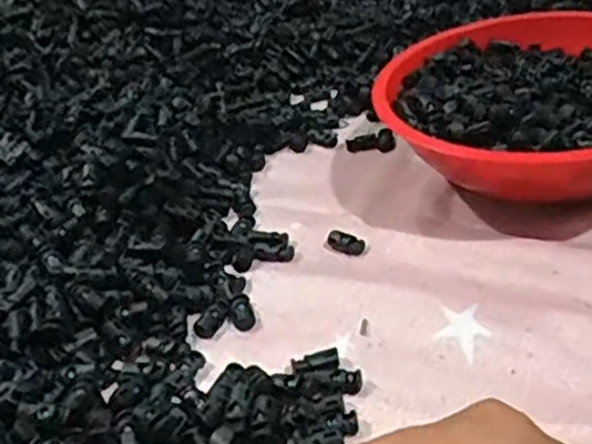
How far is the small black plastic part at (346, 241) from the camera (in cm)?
53.6
